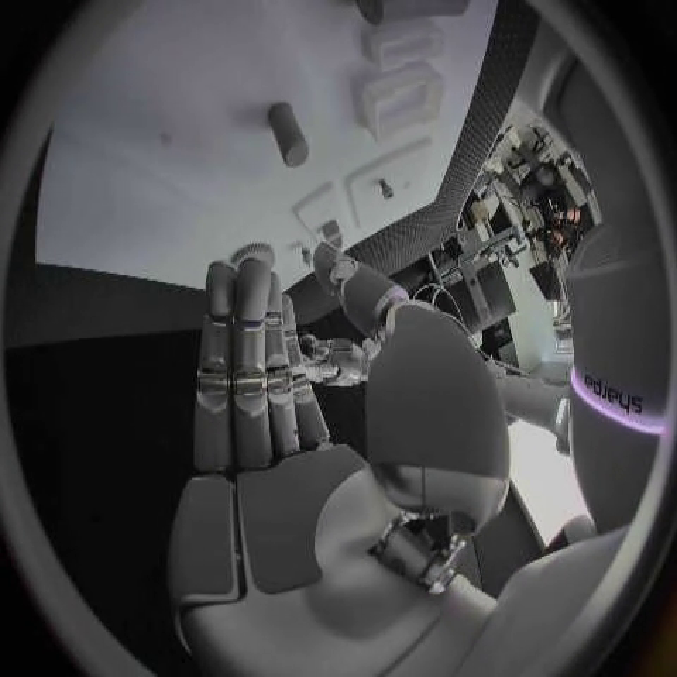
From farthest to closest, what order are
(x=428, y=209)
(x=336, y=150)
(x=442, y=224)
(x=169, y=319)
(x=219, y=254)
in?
(x=442, y=224) > (x=428, y=209) > (x=169, y=319) > (x=219, y=254) > (x=336, y=150)

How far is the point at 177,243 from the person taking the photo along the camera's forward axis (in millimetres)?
137

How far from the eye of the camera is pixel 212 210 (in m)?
0.136

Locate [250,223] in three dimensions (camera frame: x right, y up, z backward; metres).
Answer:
(-0.090, 0.099, -0.178)

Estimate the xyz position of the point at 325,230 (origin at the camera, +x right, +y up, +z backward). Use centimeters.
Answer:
(-1.2, 11.5, -23.8)

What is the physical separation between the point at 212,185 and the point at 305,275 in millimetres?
260

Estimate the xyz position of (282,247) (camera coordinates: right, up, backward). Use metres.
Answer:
(-0.072, 0.102, -0.248)

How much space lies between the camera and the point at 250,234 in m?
0.192

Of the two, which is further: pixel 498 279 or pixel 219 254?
pixel 498 279

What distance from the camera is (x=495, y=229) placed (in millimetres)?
1156

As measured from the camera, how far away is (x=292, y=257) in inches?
11.19

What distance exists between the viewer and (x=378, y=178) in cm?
19.3

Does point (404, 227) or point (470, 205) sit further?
point (470, 205)

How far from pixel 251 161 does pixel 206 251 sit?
101 millimetres

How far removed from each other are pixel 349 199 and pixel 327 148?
8.1cm

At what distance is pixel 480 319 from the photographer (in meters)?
1.031

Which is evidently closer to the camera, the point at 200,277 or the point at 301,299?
the point at 200,277

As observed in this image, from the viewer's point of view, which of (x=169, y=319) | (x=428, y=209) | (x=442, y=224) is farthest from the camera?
(x=442, y=224)

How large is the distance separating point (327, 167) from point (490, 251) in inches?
58.80

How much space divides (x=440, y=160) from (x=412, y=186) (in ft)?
0.179

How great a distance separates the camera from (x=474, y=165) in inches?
9.04

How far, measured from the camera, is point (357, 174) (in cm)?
18.1

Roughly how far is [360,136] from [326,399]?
139.0 centimetres
